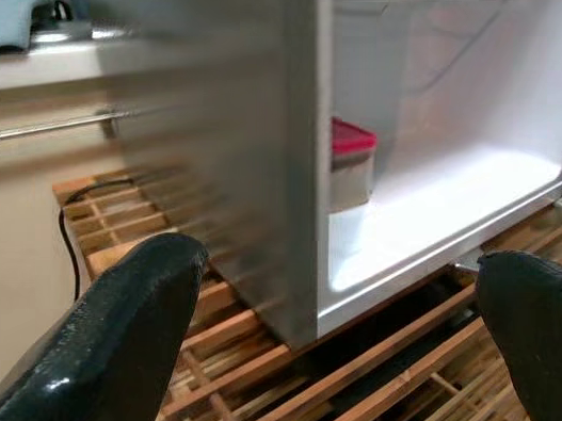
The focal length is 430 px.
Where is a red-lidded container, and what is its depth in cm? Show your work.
Location: (354, 144)
Opposite edges: (353, 206), (354, 125)
Apparent size = √((354 - 353)² + (206 - 125)²) = 81 px
Physical size ≈ 8.4 cm
Depth = focal length · physical size / apparent size = 430 · 8.4 / 81 = 44.6 cm
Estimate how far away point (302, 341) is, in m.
0.318
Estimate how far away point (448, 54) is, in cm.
54.6
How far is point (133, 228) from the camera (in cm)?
48.4
